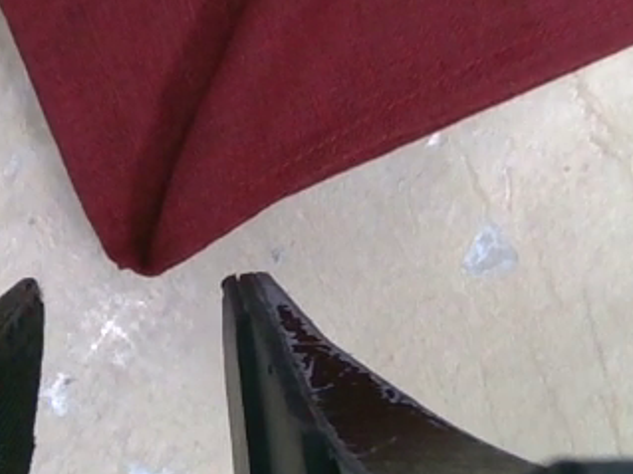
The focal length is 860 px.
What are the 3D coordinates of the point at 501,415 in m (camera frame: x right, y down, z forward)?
(0.058, 0.057, 0.294)

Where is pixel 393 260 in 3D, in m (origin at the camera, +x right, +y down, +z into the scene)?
(0.022, 0.006, 0.259)

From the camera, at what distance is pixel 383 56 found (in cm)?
22.6

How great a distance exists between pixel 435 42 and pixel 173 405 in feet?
0.416

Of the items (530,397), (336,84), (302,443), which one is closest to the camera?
(302,443)

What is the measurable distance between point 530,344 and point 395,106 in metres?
0.098

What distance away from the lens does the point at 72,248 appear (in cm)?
22.5

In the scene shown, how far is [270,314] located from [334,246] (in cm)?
12.6

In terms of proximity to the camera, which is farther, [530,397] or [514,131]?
[530,397]

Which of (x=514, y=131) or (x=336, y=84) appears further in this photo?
(x=514, y=131)

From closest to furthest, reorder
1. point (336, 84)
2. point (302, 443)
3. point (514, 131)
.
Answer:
1. point (302, 443)
2. point (336, 84)
3. point (514, 131)

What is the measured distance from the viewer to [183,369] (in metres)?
0.249

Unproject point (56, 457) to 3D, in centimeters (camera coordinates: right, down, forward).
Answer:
(-7.6, 6.4, 24.6)

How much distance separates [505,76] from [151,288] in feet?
0.372

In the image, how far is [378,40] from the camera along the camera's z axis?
0.734ft

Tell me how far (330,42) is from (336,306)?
0.081 m

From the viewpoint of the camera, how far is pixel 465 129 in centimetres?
25.2

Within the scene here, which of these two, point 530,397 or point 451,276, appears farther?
point 530,397

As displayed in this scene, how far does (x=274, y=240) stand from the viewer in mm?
244

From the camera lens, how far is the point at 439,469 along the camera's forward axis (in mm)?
76

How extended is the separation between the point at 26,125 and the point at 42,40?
2.3cm

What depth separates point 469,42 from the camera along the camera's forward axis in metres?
0.232

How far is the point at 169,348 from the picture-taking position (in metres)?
0.245
